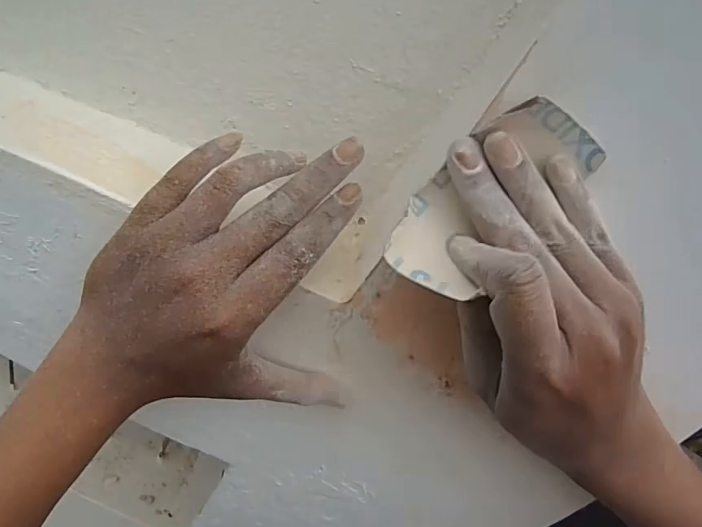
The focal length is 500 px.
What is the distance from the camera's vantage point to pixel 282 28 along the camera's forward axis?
21.2 centimetres

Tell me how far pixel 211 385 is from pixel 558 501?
0.259 meters

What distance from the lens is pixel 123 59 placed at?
0.226 metres

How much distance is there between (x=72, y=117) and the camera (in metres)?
0.231

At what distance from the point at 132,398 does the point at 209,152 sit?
117 mm

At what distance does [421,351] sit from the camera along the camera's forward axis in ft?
0.767

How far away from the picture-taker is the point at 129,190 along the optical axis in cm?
21.0

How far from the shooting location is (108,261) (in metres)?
0.201

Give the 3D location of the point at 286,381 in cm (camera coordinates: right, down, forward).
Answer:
(-3.1, 5.7, 23.4)

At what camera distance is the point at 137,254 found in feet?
0.629

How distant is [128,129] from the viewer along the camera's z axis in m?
0.243

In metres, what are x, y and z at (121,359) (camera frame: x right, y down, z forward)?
(-0.102, 0.041, 0.203)

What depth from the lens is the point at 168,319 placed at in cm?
19.2

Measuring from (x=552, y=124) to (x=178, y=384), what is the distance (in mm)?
189

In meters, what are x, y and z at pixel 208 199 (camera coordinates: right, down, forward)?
(-0.055, -0.026, 0.190)

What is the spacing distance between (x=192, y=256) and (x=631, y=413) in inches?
7.51
